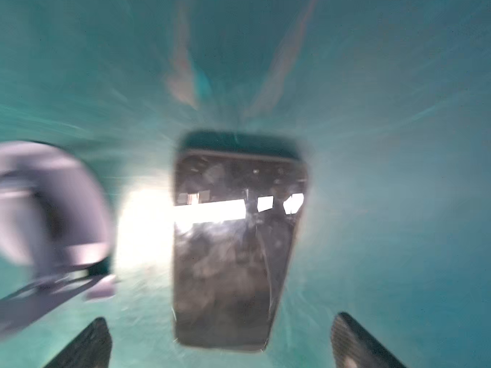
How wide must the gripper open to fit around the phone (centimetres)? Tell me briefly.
Around 7.3 cm, I'd say.

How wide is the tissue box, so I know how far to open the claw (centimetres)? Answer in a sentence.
I can't answer that: there isn't a tissue box in the photo.

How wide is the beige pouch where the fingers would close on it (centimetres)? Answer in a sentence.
The camera can't see the beige pouch from here.

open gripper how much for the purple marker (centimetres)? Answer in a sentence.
The camera can't see the purple marker from here.

